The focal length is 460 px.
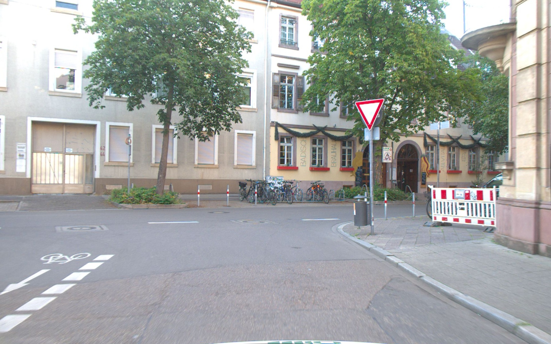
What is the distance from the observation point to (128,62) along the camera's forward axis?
17.6 m

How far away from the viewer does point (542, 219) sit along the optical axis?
833cm

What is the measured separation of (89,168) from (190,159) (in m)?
5.58

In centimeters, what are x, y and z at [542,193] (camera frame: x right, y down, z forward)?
(477, 41, 842)

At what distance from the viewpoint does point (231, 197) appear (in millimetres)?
26597

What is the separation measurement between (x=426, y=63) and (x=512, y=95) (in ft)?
46.7

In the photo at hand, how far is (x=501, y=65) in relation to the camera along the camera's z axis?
33.1 feet

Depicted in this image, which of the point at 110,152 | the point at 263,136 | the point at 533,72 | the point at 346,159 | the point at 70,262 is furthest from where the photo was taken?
the point at 346,159

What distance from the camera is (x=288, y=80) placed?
31417 mm

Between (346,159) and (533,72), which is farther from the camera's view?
(346,159)

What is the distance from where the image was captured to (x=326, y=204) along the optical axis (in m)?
24.4

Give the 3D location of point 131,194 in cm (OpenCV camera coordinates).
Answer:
(-637, 103, 1988)

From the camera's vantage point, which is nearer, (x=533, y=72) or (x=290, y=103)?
(x=533, y=72)

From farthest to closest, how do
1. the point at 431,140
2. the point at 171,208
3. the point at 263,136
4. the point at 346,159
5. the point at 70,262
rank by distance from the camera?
1. the point at 431,140
2. the point at 346,159
3. the point at 263,136
4. the point at 171,208
5. the point at 70,262

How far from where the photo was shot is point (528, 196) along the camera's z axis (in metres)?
8.70

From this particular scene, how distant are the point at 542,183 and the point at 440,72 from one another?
62.5 feet

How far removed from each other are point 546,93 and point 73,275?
8.53 metres

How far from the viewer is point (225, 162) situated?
28.5 meters

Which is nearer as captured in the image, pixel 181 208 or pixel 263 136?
pixel 181 208

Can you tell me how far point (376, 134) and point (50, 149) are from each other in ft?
58.5

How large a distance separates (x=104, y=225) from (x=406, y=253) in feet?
27.3

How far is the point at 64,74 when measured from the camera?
2740 centimetres

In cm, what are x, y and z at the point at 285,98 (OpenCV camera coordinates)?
(35, -457, 3124)
